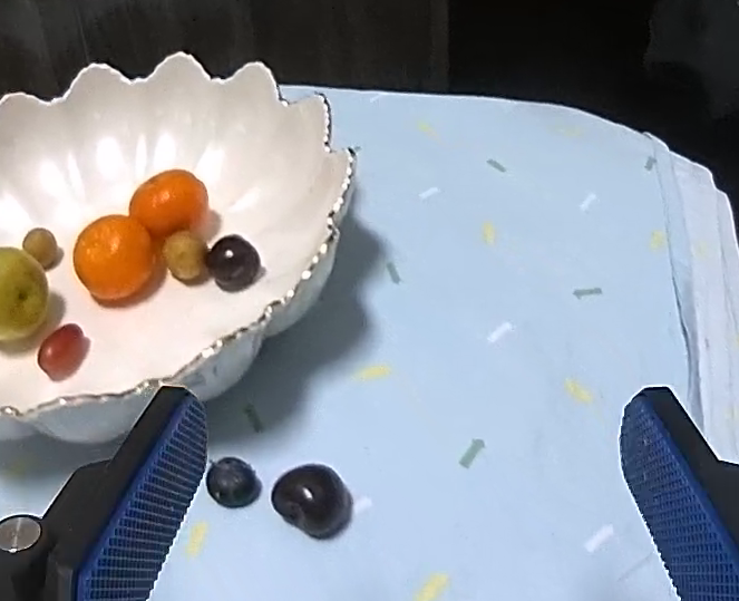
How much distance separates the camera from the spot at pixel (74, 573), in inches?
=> Seen from the camera, the spot at pixel (74, 573) lies at a depth of 3.0 in.
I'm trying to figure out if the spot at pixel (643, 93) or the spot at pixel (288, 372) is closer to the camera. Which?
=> Of the spot at pixel (643, 93) and the spot at pixel (288, 372), the camera is closer to the spot at pixel (288, 372).
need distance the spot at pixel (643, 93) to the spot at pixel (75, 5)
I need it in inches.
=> The segment joining the spot at pixel (643, 93) and the spot at pixel (75, 5) has a length of 21.0 in.
